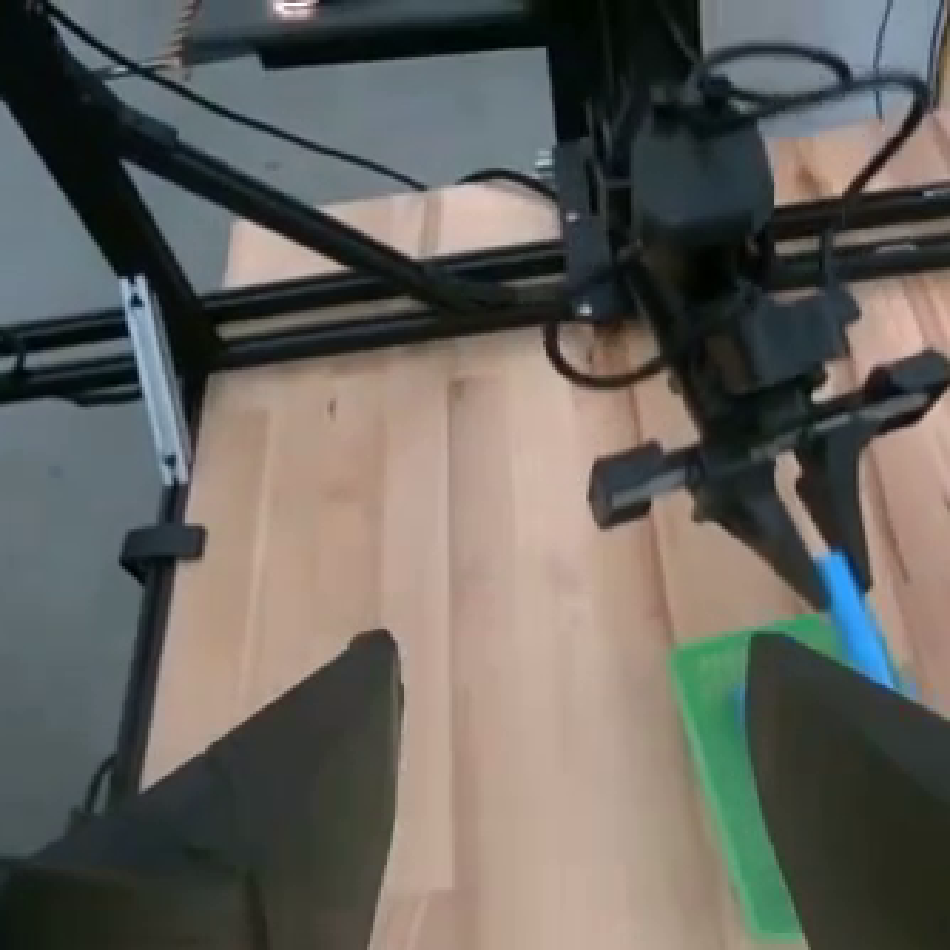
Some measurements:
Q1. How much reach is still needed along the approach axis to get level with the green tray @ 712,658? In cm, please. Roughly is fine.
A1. 35 cm

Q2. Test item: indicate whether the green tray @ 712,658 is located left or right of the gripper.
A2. right

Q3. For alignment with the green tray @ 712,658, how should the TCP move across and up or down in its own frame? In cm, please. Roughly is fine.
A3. right by 11 cm and down by 19 cm

